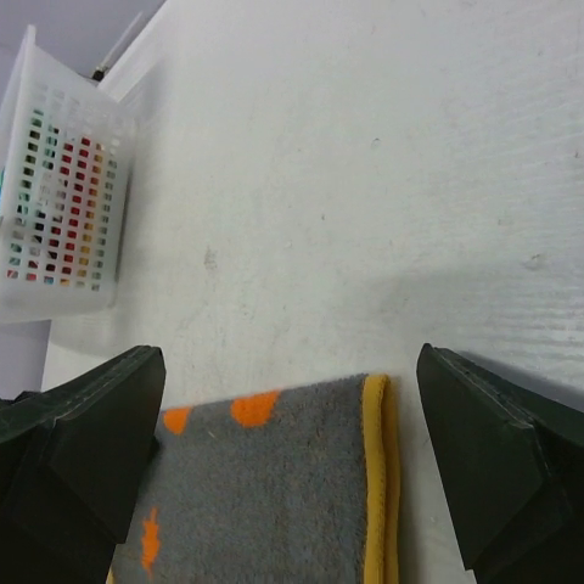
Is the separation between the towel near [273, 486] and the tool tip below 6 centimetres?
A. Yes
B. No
B
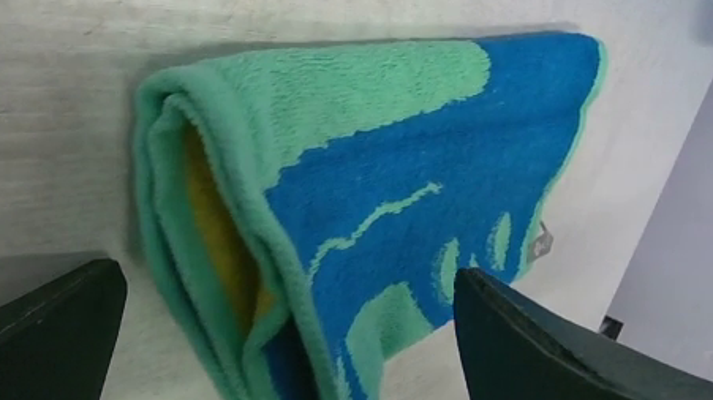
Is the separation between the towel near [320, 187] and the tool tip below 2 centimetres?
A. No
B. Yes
A
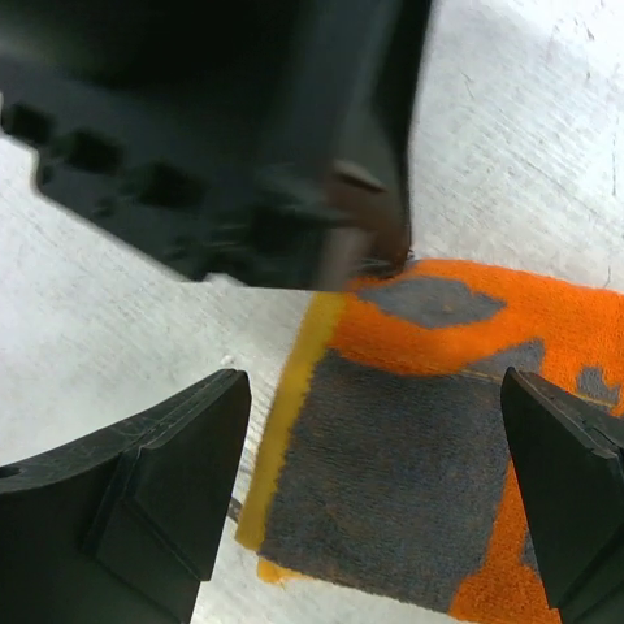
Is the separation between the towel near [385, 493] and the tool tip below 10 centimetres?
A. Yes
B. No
A
